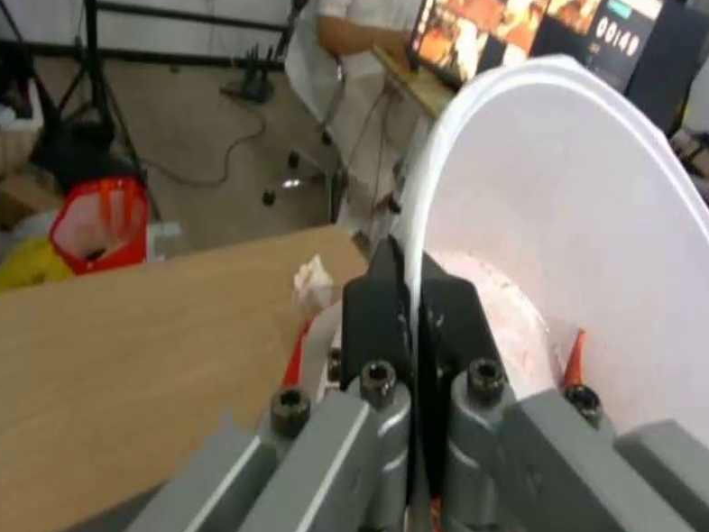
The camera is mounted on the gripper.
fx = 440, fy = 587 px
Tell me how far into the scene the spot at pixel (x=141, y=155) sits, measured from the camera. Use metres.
2.15

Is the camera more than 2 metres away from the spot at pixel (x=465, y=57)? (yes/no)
no

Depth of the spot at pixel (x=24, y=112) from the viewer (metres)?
1.73

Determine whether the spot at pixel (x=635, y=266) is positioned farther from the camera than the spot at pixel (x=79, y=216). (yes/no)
no

